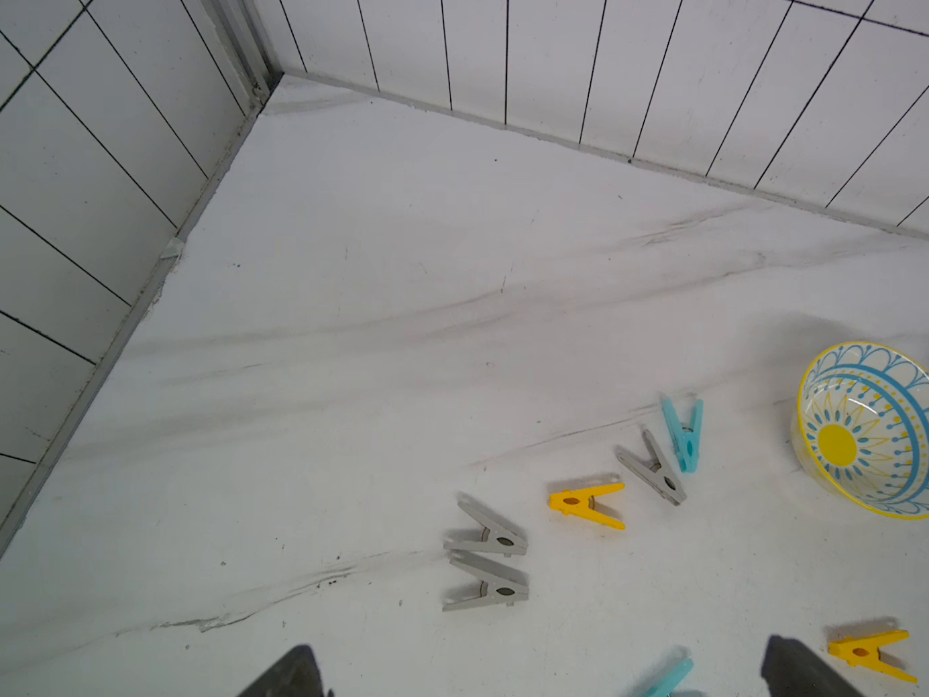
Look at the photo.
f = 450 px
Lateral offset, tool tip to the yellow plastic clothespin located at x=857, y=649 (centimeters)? My estimate is 22.5 centimeters to the right.
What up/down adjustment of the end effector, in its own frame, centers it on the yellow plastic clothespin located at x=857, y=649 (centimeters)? In gripper coordinates, the vertical correction needed to align with the yellow plastic clothespin located at x=857, y=649 is 19.4 centimeters down.
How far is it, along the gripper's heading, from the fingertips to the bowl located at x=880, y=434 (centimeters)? 24.3 centimeters from the fingertips.
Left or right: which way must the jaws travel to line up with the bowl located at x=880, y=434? Right, no doubt.
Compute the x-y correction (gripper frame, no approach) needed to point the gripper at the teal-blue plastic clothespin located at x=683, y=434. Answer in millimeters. The gripper should go 116 millimeters to the right and 87 millimeters down.
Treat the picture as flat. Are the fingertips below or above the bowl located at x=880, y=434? In the picture, the fingertips are below the bowl located at x=880, y=434.
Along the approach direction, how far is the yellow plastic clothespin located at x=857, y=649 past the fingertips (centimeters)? 14.3 centimeters or so.
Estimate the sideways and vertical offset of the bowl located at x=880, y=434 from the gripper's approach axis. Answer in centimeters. To center the bowl located at x=880, y=434 on the tool axis, the gripper moves 27.3 centimeters to the right and 9.1 centimeters down.
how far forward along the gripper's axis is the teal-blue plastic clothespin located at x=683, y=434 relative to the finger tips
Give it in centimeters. 23.6 centimeters more.
